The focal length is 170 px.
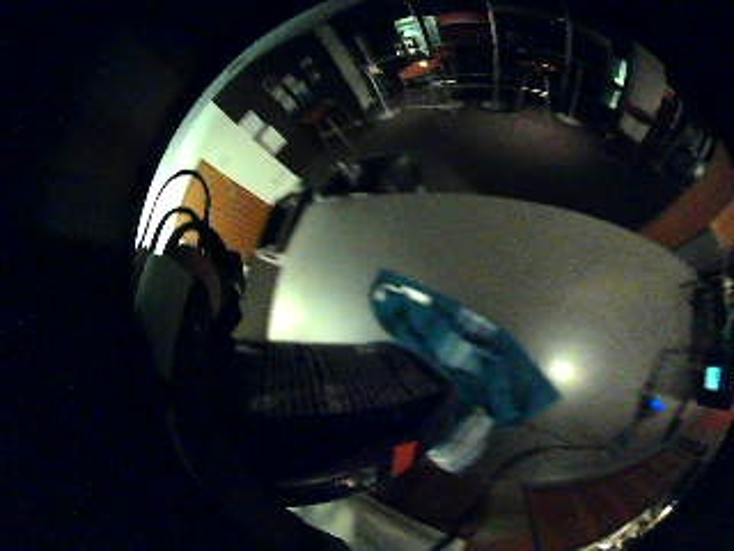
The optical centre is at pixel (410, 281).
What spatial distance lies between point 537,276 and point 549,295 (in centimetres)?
4.2

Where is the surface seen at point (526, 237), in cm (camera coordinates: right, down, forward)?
(23.9, -9.1, 30.9)

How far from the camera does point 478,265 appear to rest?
0.336m

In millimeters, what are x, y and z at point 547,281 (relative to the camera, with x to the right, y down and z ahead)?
(261, -1, 276)

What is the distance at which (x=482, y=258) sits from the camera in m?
0.335

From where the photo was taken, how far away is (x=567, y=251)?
0.267 m

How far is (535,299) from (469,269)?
5.68 inches

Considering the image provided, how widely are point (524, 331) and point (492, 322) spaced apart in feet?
0.212

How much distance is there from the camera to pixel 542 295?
0.276 metres

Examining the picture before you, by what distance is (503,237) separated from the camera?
0.328m

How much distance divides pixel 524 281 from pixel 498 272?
0.053m

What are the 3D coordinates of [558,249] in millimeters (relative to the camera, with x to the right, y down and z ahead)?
(299, -66, 276)

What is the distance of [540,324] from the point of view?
0.267 metres

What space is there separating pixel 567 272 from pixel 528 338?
153 millimetres

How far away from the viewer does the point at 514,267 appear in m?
0.307

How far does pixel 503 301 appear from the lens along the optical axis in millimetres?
304

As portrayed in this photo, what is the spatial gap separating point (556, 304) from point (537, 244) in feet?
0.407

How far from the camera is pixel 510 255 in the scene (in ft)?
1.032
